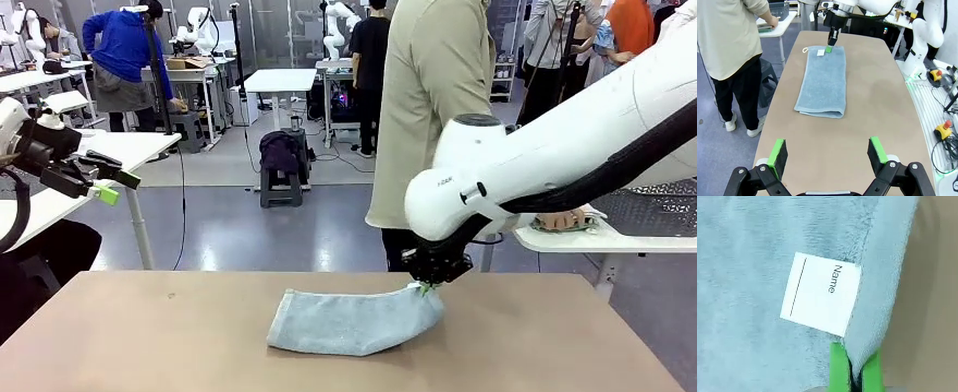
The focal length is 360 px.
In the real scene, the spot at (859, 273) and the towel at (698, 260) are separated by 12.3 centimeters, point to point.
Taking depth into account, the spot at (889, 281) and the spot at (780, 355) are 10.7 centimeters apart.
Of the two, the towel at (698, 260) and the spot at (889, 281), the farther is the towel at (698, 260).
The distance from the camera to the spot at (845, 346) is 13.7 centimeters.
The spot at (909, 250) appears at a camera distance of 22.0 centimeters.
The depth of the spot at (780, 355) is 21.4 centimeters.
For the spot at (754, 209) versus the spot at (848, 287), closer to the camera is the spot at (848, 287).
In camera coordinates, the spot at (859, 273) has a depth of 13.5 centimeters.
